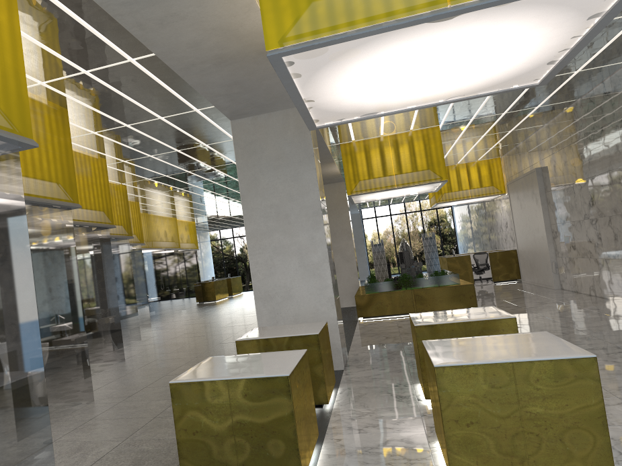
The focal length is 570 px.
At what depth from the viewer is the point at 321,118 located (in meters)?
8.13

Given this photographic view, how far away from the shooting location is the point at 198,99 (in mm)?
11980

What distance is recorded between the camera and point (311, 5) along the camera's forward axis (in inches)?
206

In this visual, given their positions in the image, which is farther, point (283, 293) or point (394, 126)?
point (394, 126)

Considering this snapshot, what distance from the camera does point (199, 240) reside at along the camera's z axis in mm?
48853

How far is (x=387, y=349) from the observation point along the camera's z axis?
13.7 m

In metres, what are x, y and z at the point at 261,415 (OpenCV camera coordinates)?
(-0.50, 1.84, 5.78)

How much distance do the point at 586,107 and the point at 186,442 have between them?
1650 centimetres

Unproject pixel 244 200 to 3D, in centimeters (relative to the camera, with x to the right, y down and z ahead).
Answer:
(-139, -69, 1204)

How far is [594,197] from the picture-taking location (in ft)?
62.2

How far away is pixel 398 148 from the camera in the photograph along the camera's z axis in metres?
19.6

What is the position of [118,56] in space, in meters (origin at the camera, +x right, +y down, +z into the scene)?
(-3.06, -2.87, 8.90)

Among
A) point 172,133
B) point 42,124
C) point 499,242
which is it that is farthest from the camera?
point 499,242

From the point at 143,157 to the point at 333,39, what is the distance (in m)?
12.6

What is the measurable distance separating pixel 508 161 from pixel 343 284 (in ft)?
31.9

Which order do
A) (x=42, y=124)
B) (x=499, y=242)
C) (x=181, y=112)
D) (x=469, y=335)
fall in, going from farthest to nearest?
(x=499, y=242)
(x=181, y=112)
(x=42, y=124)
(x=469, y=335)

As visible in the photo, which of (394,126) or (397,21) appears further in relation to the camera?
(394,126)

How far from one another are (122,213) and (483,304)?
42.2ft

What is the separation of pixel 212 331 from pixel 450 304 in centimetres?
829

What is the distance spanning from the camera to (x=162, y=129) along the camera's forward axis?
13857mm

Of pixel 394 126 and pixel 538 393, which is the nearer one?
pixel 538 393

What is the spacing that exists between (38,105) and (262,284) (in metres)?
5.63

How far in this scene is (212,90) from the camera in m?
9.86
